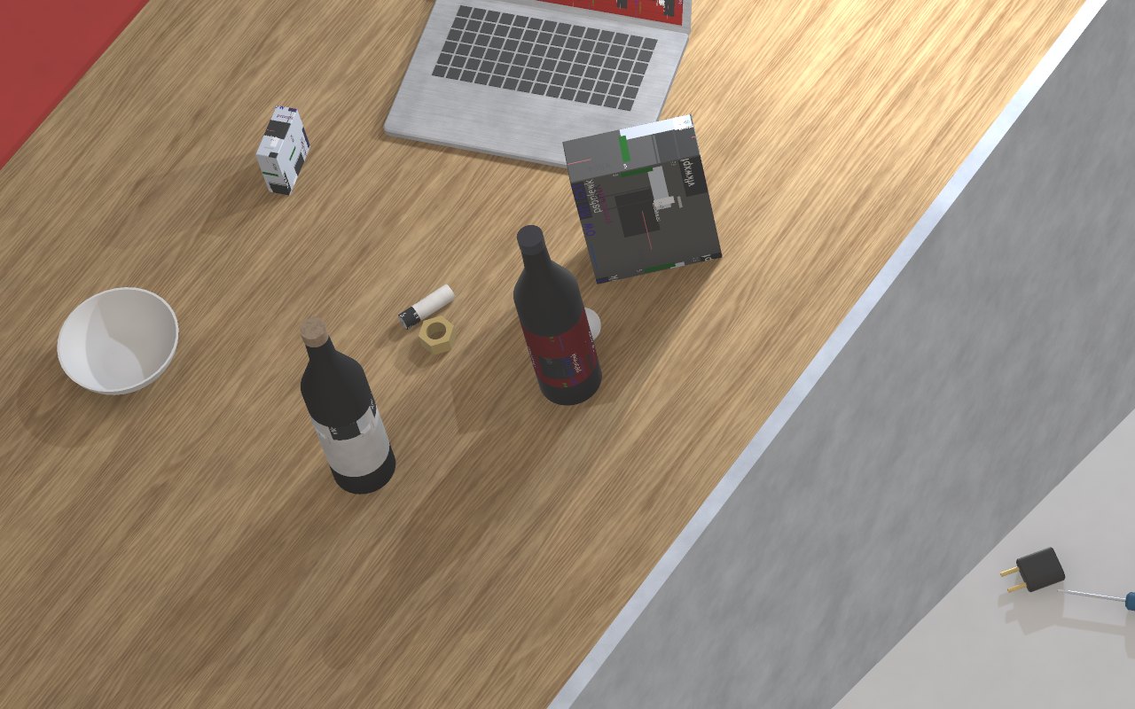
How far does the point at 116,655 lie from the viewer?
4915 mm

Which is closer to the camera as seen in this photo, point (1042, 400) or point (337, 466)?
point (337, 466)

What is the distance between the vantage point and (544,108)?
17.170ft

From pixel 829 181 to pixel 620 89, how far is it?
29.7 centimetres

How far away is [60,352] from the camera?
510.3 centimetres

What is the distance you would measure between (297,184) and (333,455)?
465mm

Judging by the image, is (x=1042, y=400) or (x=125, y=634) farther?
(x=1042, y=400)

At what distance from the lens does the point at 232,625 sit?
491.3 centimetres

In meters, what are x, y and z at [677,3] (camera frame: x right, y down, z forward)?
(0.136, -0.434, 5.249)

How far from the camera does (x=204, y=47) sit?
17.662 feet

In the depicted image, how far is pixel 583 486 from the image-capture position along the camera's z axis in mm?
4942

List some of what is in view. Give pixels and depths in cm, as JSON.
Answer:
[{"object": "battery", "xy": [426, 307], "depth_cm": 509.1}]

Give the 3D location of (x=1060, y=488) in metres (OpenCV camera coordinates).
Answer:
(0.482, 0.131, 4.140)

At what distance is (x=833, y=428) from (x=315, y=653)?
2.161ft

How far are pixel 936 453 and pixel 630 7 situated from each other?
699 millimetres

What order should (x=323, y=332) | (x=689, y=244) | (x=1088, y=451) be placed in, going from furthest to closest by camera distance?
(x=1088, y=451) → (x=689, y=244) → (x=323, y=332)

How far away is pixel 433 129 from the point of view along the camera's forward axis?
17.198 ft

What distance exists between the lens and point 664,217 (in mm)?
5001
